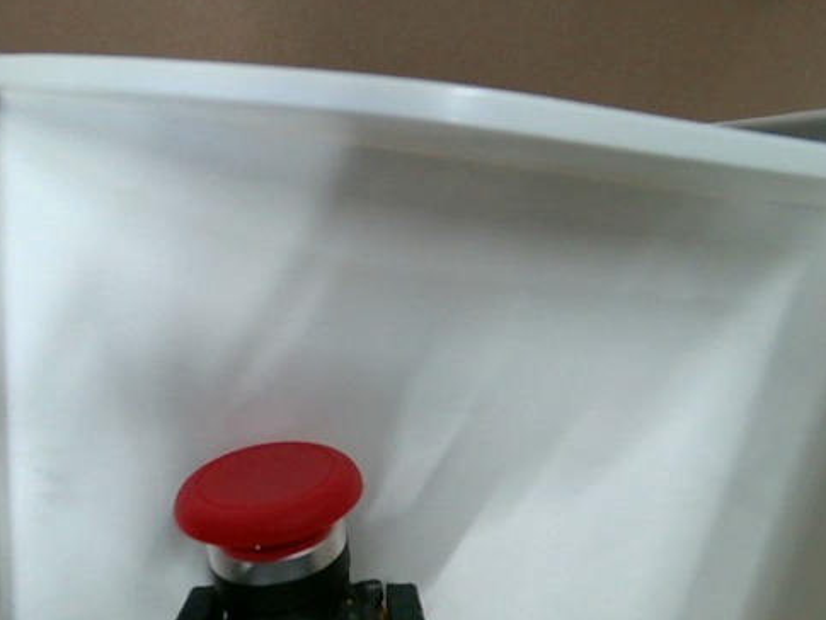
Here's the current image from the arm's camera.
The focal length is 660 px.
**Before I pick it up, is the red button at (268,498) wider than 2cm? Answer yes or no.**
yes

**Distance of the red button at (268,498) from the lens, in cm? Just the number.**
13.0

